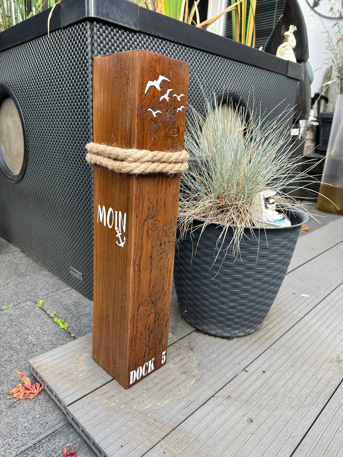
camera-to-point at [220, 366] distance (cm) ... 87
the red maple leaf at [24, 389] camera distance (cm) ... 81
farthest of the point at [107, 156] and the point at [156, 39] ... point at [156, 39]
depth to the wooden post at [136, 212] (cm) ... 70
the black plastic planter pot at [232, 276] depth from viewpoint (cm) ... 88
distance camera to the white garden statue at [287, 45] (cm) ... 175
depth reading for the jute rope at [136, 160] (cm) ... 67
